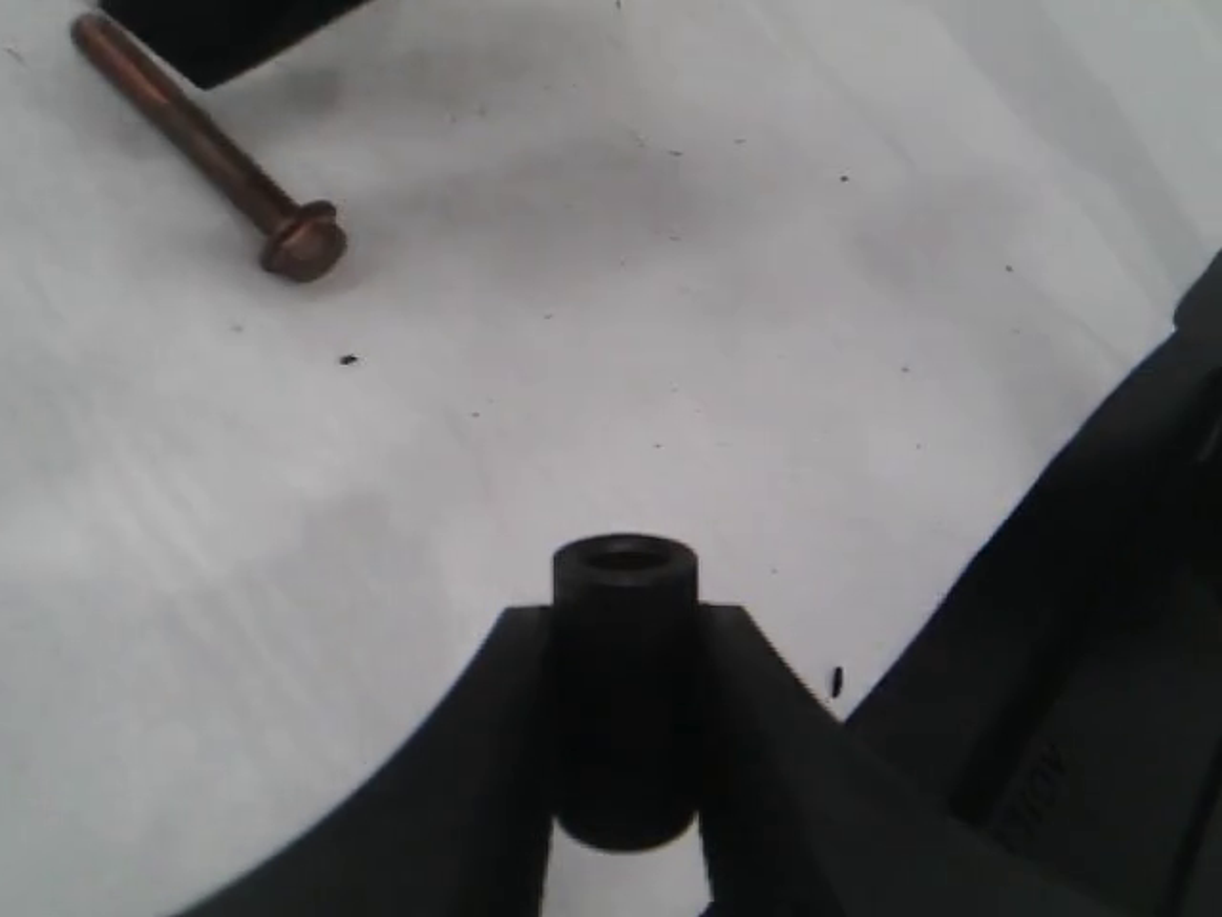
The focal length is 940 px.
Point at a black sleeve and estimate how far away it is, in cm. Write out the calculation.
Position in the image: (627, 728)
Opposite edges: (619, 853), (624, 535)
Size in the image = √((624 - 619)² + (853 - 535)²) = 318 px
Physical size ≈ 3.6 cm
Distance from the camera = focal length · physical size / size in the image = 940 · 3.6 / 318 = 10.6 cm
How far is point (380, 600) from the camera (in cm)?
18.8
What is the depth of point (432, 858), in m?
0.066
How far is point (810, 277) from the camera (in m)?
0.309
